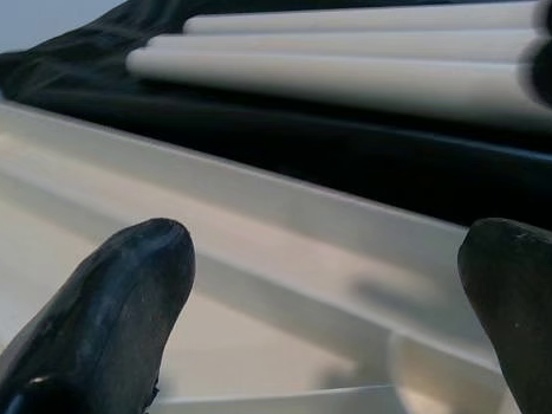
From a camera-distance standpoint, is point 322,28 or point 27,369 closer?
point 27,369

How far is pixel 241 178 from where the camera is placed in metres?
0.237

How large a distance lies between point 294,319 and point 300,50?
19.8 cm

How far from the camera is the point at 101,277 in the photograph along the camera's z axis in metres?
0.072

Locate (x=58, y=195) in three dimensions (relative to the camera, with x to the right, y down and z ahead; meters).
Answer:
(-0.114, -0.006, 0.251)

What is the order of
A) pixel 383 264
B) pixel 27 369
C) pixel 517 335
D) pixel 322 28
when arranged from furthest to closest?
pixel 322 28
pixel 383 264
pixel 517 335
pixel 27 369

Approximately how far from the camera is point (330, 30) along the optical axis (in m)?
0.324

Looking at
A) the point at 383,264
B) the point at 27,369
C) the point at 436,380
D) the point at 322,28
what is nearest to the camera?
the point at 27,369

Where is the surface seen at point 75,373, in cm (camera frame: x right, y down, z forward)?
(-2.5, 2.0, 5.9)

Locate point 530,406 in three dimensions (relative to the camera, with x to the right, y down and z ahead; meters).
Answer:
(0.042, 0.033, 0.077)

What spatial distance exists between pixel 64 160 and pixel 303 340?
21.9 centimetres

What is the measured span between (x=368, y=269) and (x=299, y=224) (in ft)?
0.134

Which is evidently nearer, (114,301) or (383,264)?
(114,301)

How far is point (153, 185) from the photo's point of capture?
0.896 feet

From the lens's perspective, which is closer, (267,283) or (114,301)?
(114,301)

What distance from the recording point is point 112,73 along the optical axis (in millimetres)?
404

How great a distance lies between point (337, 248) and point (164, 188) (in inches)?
4.35

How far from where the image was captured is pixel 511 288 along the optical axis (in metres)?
0.082

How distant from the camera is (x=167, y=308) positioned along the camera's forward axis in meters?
0.090

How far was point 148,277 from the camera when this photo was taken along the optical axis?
8.1cm

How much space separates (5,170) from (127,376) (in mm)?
256

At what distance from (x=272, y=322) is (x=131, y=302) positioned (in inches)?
4.55

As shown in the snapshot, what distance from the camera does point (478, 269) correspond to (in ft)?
0.313
